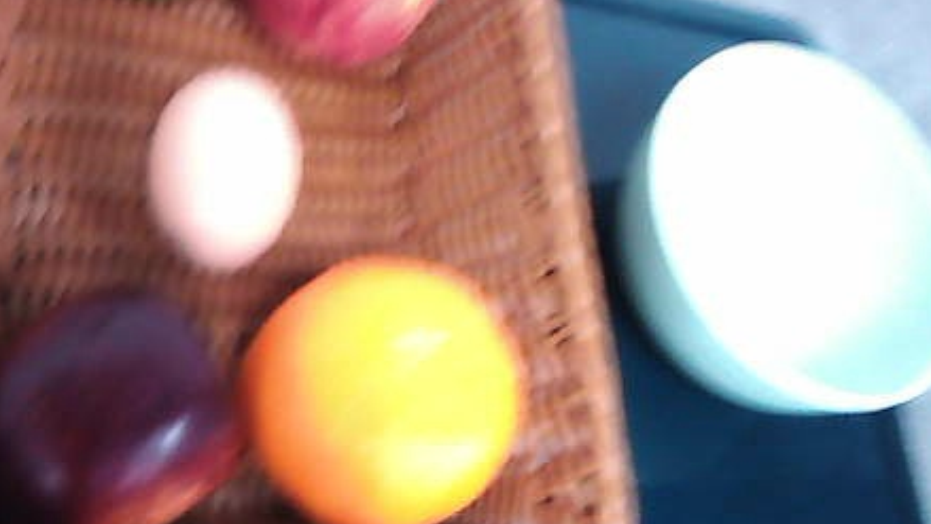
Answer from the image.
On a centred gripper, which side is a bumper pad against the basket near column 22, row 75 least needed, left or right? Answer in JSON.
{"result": "right"}

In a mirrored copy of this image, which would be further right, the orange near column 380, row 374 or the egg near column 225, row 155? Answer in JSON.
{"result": "the egg"}

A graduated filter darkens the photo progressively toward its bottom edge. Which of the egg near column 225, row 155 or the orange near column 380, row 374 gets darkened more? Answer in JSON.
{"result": "the orange"}

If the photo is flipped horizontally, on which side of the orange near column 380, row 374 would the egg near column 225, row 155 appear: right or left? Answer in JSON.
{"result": "right"}

